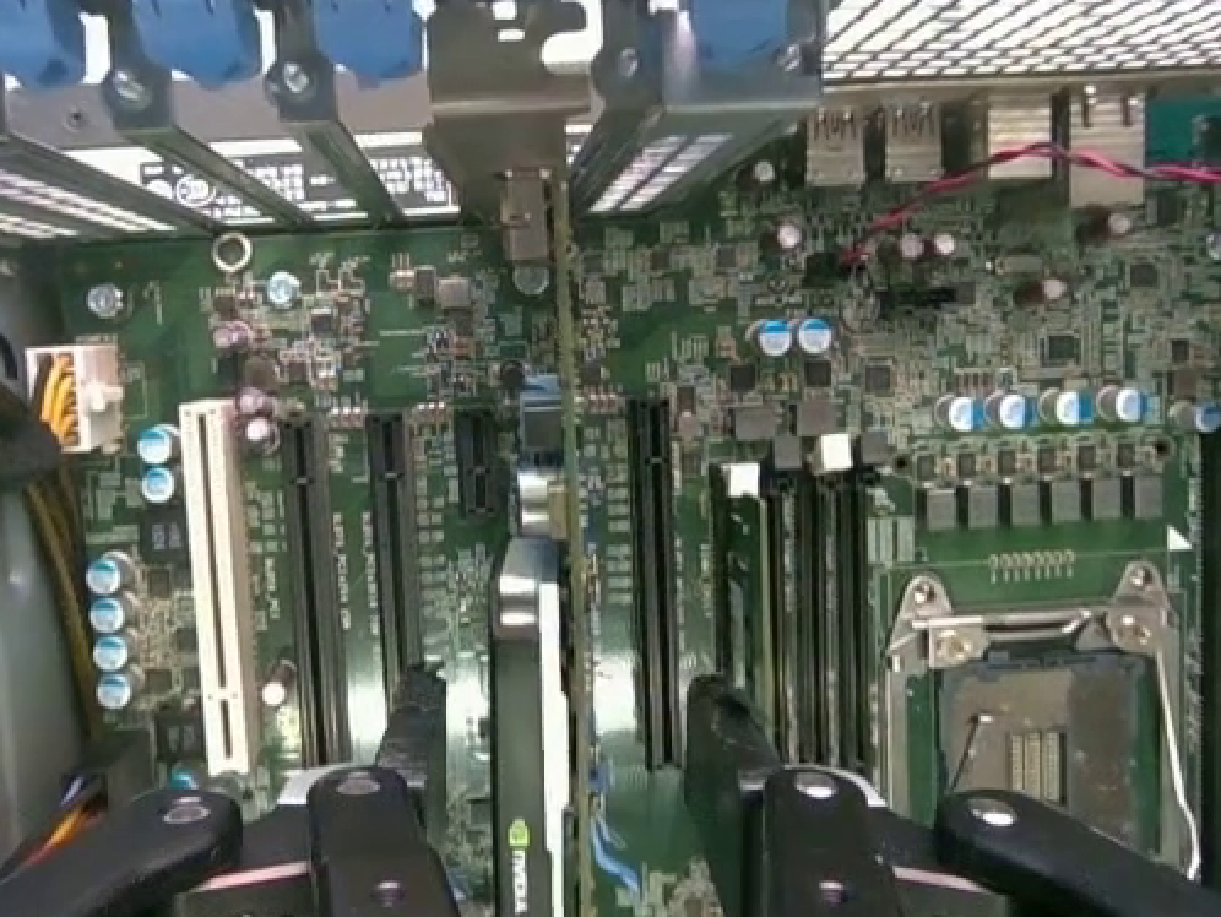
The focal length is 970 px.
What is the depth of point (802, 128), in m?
0.216
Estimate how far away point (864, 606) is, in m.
0.236
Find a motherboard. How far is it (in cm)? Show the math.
Pixel: (876, 481)
Edge pixels: (96, 654), (1201, 478)
Size in pixels = √((1201 − 96)² + (654 − 478)²) = 1119 px
Physical size ≈ 27.3 cm
Depth = focal length × physical size ÷ size in pixels = 970 × 27.3 ÷ 1119 = 23.7 cm
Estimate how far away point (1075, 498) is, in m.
0.232
